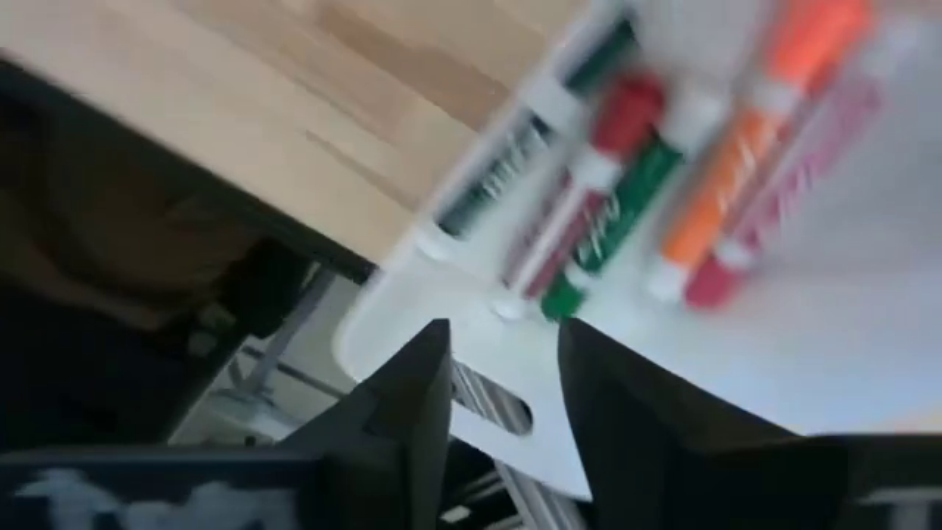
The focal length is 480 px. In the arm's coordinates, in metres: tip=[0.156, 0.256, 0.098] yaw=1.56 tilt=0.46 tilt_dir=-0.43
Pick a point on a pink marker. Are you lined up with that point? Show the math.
Pink marker: at (848, 105)
Going straight down, the gripper lands at: (549, 121)
Offset right in the picture ≈ 0.096 m
Offset up in the picture ≈ 0.017 m
Picture right, in the arm's axes = (cos(yaw), sin(yaw)) = (cos(1.56), sin(1.56)) = (0.011, 1.000)
Picture up, in the arm's axes = (-sin(yaw), cos(yaw)) = (-1.000, 0.011)
Move = offset right · picture right + offset up · picture up = 0.096 · (0.011, 1.000) + 0.017 · (-1.000, 0.011) = (-0.016, 0.096) m
Target = tip + move = (0.156, 0.256) + (-0.016, 0.096) = (0.140, 0.352) m
Length of the move = √((-0.016)² + 0.096²) = 0.097 m
Lined up (within 0.02 m)? 0.097 ≥ 0.02, so no
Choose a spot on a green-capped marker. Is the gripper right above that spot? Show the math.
Green-capped marker: at (695, 117)
Going straight down, the gripper lands at: (549, 121)
Offset right in the picture ≈ 0.049 m
Offset up in the picture ≈ 0.010 m
Picture right, in the arm's axes = (cos(yaw), sin(yaw)) = (cos(1.56), sin(1.56)) = (0.011, 1.000)
Picture up, in the arm's axes = (-sin(yaw), cos(yaw)) = (-1.000, 0.011)
Move = offset right · picture right + offset up · picture up = 0.049 · (0.011, 1.000) + 0.010 · (-1.000, 0.011) = (-0.009, 0.049) m
Target = tip + move = (0.156, 0.256) + (-0.009, 0.049) = (0.147, 0.305) m
Length of the move = √((-0.009)² + 0.049²) = 0.050 m
Lined up (within 0.02 m)? 0.050 ≥ 0.02, so no
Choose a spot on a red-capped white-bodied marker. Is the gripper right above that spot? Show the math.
Red-capped white-bodied marker: at (633, 105)
Going straight down, the gripper lands at: (549, 121)
Offset right in the picture ≈ 0.028 m
Offset up in the picture ≈ 0.011 m
Picture right, in the arm's axes = (cos(yaw), sin(yaw)) = (cos(1.56), sin(1.56)) = (0.011, 1.000)
Picture up, in the arm's axes = (-sin(yaw), cos(yaw)) = (-1.000, 0.011)
Move = offset right · picture right + offset up · picture up = 0.028 · (0.011, 1.000) + 0.011 · (-1.000, 0.011) = (-0.011, 0.028) m
Target = tip + move = (0.156, 0.256) + (-0.011, 0.028) = (0.145, 0.284) m
Length of the move = √((-0.011)² + 0.028²) = 0.030 m
Lined up (within 0.02 m)? 0.030 ≥ 0.02, so no
